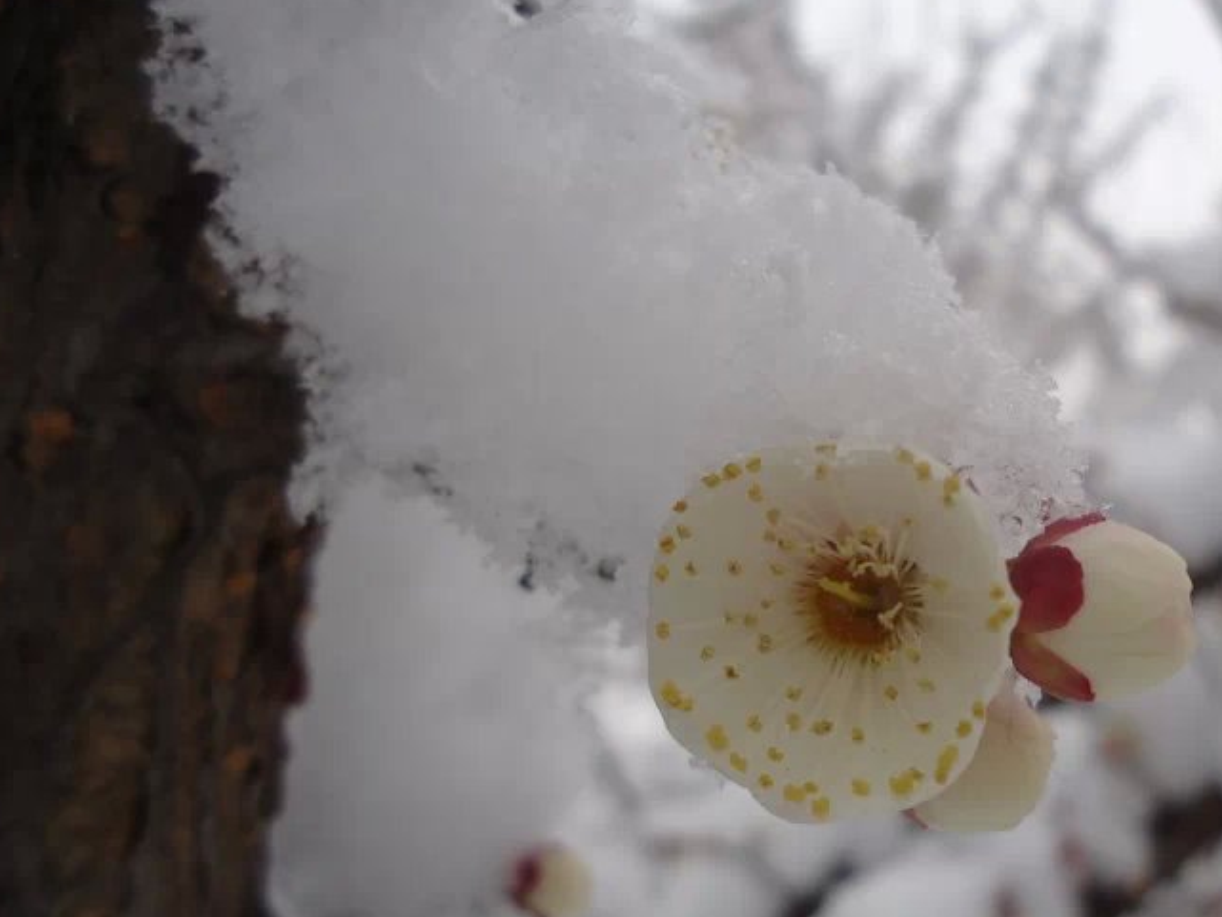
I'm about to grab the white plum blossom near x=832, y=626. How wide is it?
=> ~1 in.
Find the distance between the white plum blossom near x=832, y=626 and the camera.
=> ~4 in.
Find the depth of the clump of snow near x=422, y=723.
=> ~5 in.
